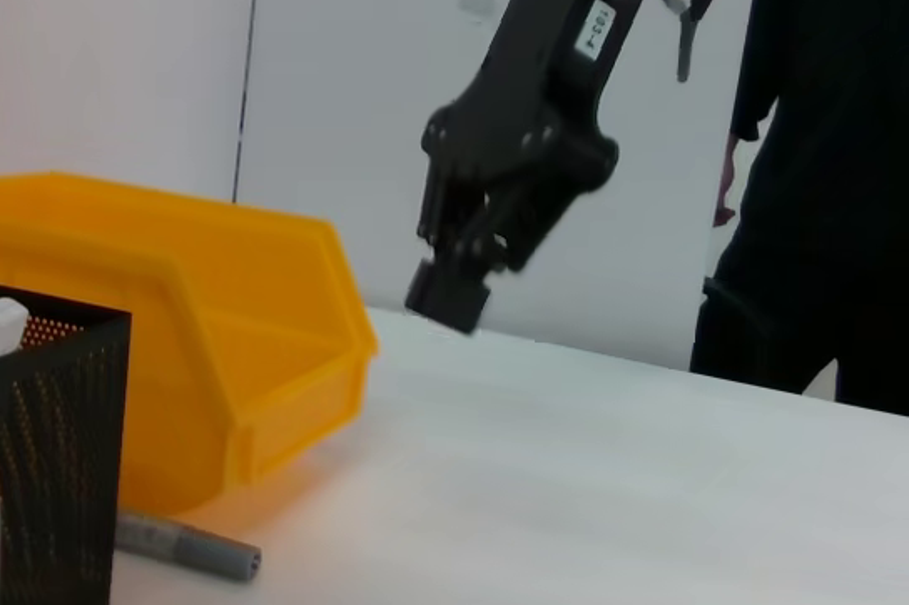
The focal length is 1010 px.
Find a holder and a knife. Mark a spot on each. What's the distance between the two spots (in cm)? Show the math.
Holder: pixel (42, 428), depth ≈ 31.4 cm
Knife: pixel (182, 545), depth ≈ 40.1 cm
Difference in the image plane ≈ 7.0 cm
Depth difference = 40.1 − 31.4 = 8.7 cm
Straight-line distance = √(difference in the image plane² + depth difference²) = √(7.0² + 8.7²) = 11.2 cm
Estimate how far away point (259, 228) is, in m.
0.53
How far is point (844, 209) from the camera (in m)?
0.95
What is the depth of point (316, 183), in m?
0.89
